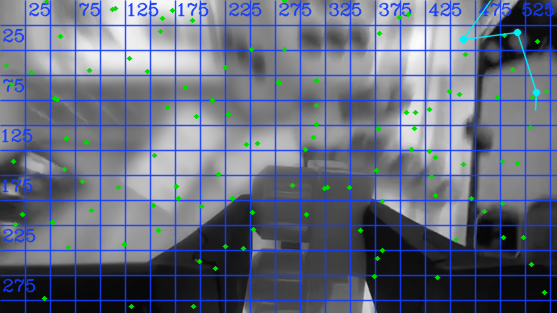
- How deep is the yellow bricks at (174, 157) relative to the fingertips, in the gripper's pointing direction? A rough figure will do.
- 65 millimetres
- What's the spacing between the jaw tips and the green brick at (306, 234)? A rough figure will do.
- 20 millimetres
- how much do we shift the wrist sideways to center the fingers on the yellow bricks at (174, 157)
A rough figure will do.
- left by 75 millimetres
